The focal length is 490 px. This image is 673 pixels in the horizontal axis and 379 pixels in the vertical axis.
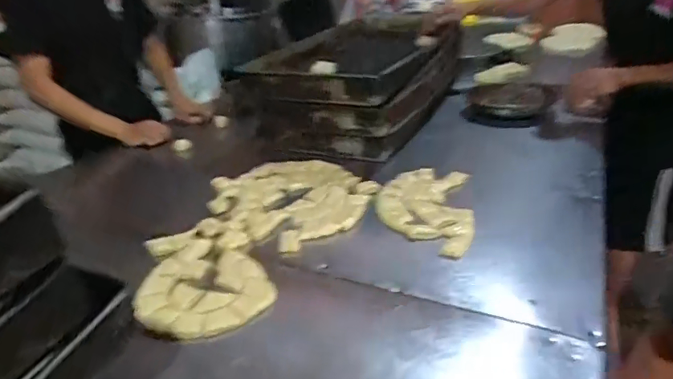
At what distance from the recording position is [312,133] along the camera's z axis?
1.113 meters

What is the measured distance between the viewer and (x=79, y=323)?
1.501 feet

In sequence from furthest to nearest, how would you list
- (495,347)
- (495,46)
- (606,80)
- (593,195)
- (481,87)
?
1. (495,46)
2. (481,87)
3. (606,80)
4. (593,195)
5. (495,347)

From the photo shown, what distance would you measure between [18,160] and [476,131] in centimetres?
209.5

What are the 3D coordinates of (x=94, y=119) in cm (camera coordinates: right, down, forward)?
(-61.1, -17.7, 122.5)

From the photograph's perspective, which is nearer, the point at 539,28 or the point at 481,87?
the point at 481,87

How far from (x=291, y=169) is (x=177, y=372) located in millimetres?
521

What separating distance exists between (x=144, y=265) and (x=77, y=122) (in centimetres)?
53.3

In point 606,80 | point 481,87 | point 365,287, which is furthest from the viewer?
point 481,87

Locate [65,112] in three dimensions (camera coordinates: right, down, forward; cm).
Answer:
(-67.9, -19.4, 121.7)

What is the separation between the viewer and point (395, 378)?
0.579 meters

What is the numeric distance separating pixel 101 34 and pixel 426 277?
1.153 metres

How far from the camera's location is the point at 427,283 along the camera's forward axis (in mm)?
719

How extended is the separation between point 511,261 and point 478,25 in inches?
48.96

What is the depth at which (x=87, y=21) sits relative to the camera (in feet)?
4.356

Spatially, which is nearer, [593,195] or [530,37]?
[593,195]

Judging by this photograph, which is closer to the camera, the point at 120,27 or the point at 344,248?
the point at 344,248

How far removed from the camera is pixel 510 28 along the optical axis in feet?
6.194

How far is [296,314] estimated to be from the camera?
680mm

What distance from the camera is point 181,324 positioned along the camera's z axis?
2.126ft

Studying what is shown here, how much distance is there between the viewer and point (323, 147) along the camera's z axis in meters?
1.127

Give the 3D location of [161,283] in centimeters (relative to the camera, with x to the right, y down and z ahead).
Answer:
(-26.7, 14.2, 73.9)

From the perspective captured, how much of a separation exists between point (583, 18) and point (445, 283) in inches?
70.79
